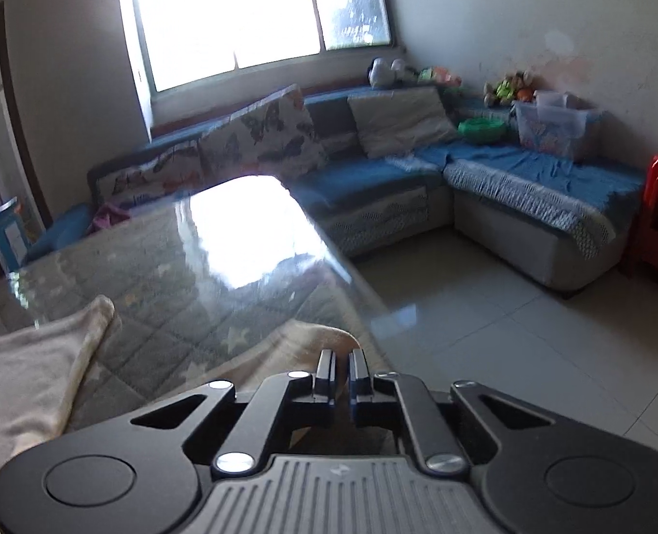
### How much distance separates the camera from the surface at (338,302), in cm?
26.1 cm

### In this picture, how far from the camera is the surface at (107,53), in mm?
1461 mm

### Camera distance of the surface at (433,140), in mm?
1837 mm

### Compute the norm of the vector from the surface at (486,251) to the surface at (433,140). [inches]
28.8 in

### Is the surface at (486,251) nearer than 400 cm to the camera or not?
yes

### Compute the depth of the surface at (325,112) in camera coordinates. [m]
1.910 m

